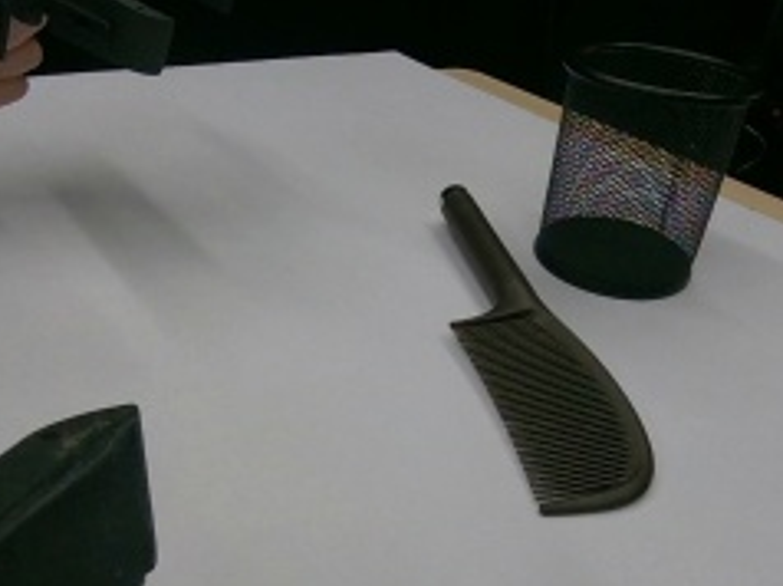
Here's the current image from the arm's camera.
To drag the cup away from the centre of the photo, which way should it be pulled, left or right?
right

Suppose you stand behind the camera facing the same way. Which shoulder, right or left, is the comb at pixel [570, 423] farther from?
left

